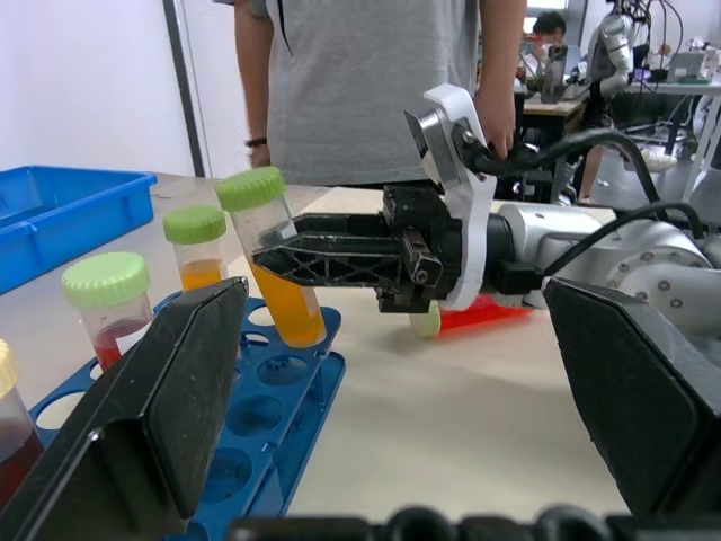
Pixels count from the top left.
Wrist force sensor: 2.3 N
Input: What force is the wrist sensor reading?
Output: 2.3 N
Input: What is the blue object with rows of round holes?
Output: A test tube rack
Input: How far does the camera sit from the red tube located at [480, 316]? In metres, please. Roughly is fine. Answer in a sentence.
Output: It's roughly 0.36 meters from the lens.
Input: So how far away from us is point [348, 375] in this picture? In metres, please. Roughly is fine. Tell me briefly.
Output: Depth: 0.32 meters.
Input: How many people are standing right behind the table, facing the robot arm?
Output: One
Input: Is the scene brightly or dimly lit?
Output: The scene is brightly lit.
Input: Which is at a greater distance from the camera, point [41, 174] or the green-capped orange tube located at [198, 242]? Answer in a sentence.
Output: Point [41, 174] is more distant.
